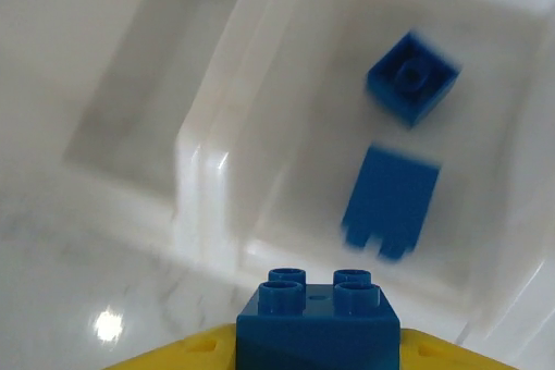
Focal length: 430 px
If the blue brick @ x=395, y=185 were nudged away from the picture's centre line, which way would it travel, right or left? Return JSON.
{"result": "right"}
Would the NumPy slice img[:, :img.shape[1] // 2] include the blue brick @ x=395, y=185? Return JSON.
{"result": "no"}
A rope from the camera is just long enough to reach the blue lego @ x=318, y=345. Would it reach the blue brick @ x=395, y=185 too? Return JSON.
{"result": "no"}
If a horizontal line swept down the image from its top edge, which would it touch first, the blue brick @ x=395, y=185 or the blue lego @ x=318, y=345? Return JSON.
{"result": "the blue brick"}
